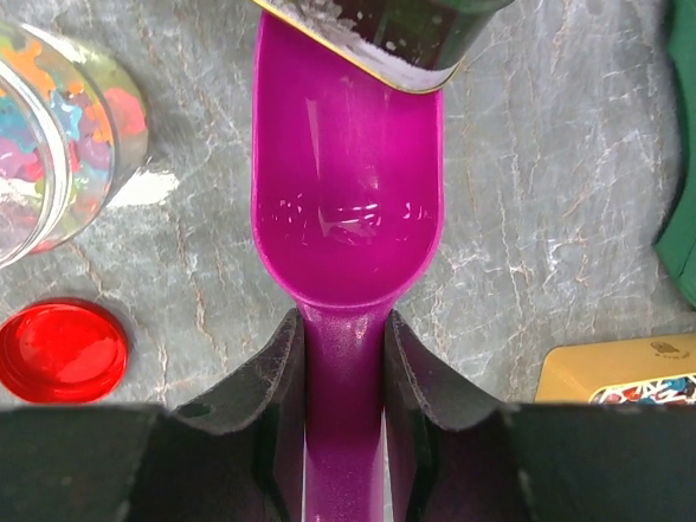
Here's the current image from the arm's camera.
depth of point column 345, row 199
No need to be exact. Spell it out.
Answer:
one hundred thirty-one millimetres
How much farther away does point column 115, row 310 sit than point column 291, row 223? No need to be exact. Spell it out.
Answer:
one hundred thirty millimetres
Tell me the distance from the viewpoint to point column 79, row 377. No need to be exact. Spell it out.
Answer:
two hundred sixty-four millimetres
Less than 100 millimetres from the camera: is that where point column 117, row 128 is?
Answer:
no
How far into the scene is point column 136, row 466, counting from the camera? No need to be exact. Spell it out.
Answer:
thirty-five millimetres
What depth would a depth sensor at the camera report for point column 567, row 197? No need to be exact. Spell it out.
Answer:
three hundred four millimetres
